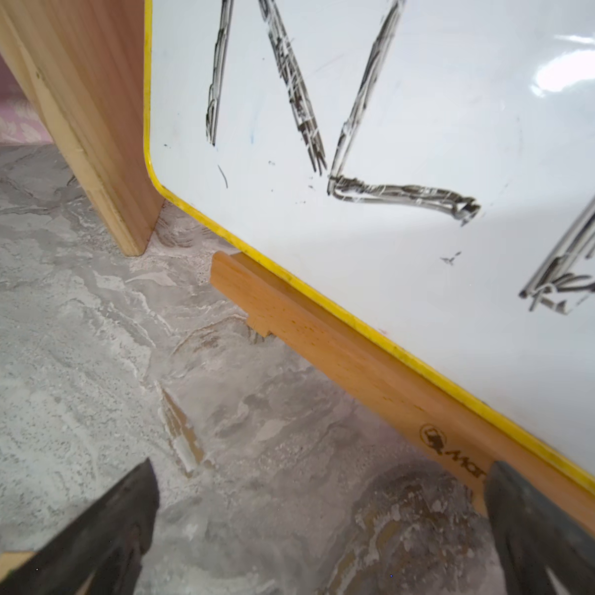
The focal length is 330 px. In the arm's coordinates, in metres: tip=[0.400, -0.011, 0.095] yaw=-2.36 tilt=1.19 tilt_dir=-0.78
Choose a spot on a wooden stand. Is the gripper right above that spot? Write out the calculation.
Wooden stand: pixel (433, 420)
Going straight down, the gripper lands at: (318, 531)
Gap right in the image ≈ 0.044 m
Gap up in the image ≈ 0.026 m
Image right, in the arm's axes = (cos(yaw), sin(yaw)) = (cos(-2.36), sin(-2.36)) = (-0.710, -0.704)
Image up, in the arm's axes = (-sin(yaw), cos(yaw)) = (0.704, -0.710)
Move = gap right · image right + gap up · image up = 0.044 · (-0.710, -0.704) + 0.026 · (0.704, -0.710) = (-0.013, -0.049) m
New position = tip + move = (0.400, -0.011) + (-0.013, -0.049) = (0.387, -0.060) m
Length of the move = √((-0.013)² + (-0.049)²) = 0.051 m
Lined up (within 0.02 m)? 0.051 ≥ 0.02, so no
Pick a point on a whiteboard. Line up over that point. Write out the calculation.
Whiteboard: pixel (515, 174)
Going straight down, the gripper lands at: (318, 531)
Gap right in the image ≈ 0.065 m
Gap up in the image ≈ 0.076 m
Image right, in the arm's axes = (cos(yaw), sin(yaw)) = (cos(-2.36), sin(-2.36)) = (-0.710, -0.704)
Image up, in the arm's axes = (-sin(yaw), cos(yaw)) = (0.704, -0.710)
Move = gap right · image right + gap up · image up = 0.065 · (-0.710, -0.704) + 0.076 · (0.704, -0.710) = (0.007, -0.100) m
New position = tip + move = (0.400, -0.011) + (0.007, -0.100) = (0.407, -0.111) m
Length of the move = √(0.007² + (-0.100)²) = 0.100 m
Lined up before moving (within 0.02 m)? 0.100 ≥ 0.02, so no
